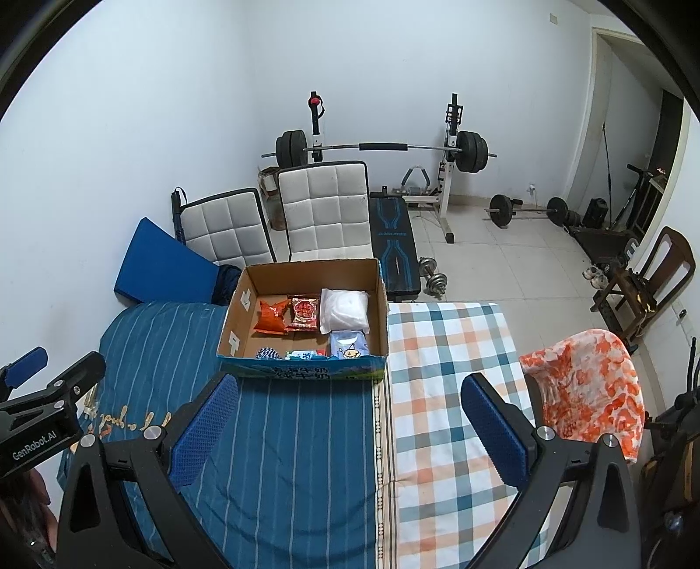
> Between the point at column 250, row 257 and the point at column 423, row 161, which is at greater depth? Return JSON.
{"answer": "point at column 423, row 161"}
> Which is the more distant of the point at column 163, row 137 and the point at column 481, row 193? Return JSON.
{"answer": "point at column 481, row 193"}
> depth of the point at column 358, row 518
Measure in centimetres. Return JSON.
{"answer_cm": 36.2}
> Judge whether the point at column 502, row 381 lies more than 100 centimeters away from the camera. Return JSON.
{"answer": false}
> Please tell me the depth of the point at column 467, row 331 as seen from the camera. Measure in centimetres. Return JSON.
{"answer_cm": 60.3}
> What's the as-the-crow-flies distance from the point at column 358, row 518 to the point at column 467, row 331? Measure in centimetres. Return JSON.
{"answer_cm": 47.7}
